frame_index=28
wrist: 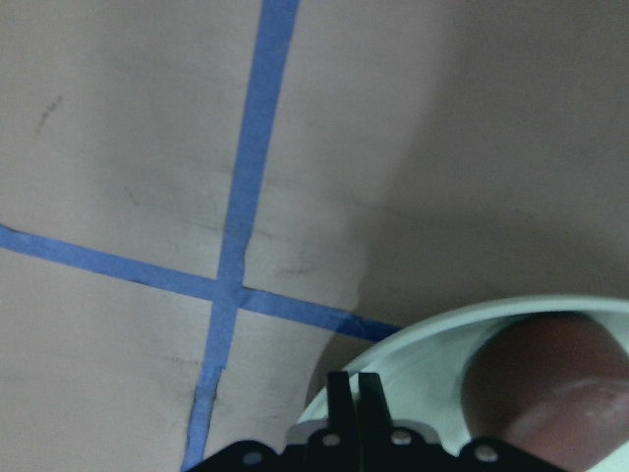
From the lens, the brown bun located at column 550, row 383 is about 0.138m away.
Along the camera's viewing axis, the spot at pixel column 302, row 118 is 0.145m out.
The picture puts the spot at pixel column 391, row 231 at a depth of 0.159m.
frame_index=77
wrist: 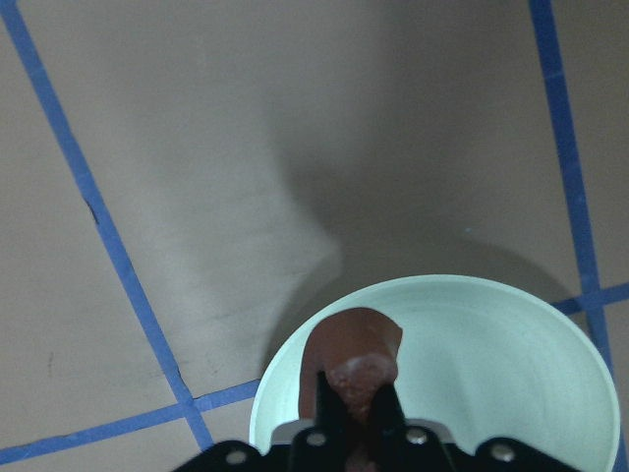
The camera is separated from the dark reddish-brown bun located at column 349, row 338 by 0.160m.
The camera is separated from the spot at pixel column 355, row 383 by 0.147m.
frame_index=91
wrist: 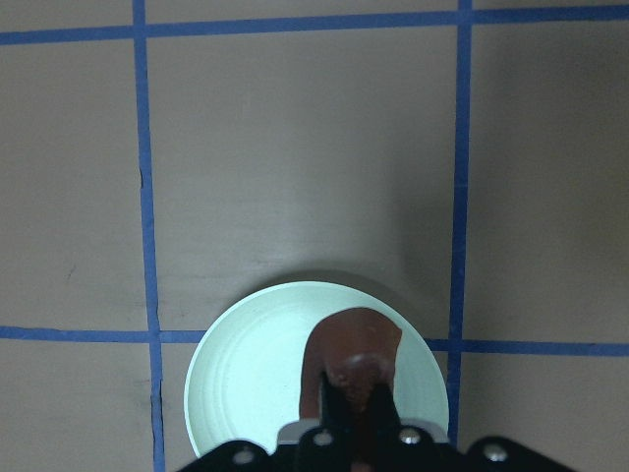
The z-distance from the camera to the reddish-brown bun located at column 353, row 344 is 0.157m.
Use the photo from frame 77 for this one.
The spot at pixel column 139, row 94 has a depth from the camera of 0.228m.
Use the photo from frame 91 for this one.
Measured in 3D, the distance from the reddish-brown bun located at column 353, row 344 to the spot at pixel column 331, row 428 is 0.041m.
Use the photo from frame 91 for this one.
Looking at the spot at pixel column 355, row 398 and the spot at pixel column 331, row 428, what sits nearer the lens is the spot at pixel column 331, row 428.
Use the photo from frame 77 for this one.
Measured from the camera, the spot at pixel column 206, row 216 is 0.244m away.
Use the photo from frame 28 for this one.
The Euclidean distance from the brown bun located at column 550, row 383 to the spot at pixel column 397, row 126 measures 0.092m.
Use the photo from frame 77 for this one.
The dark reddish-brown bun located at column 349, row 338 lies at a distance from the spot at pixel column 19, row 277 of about 0.205m.
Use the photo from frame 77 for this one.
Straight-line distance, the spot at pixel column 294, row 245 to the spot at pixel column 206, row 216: 0.049m.
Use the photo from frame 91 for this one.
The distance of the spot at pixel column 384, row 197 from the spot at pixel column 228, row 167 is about 0.122m.
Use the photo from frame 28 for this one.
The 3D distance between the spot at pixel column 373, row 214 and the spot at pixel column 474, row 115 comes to 0.045m.
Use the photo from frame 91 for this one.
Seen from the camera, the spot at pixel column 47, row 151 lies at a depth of 0.365m.
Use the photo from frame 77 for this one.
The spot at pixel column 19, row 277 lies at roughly 0.257m from the camera.
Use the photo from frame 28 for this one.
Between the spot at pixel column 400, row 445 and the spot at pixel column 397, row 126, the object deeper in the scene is the spot at pixel column 397, row 126.
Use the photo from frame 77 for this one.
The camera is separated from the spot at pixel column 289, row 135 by 0.231m.
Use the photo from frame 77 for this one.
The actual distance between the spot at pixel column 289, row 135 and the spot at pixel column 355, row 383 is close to 0.133m.
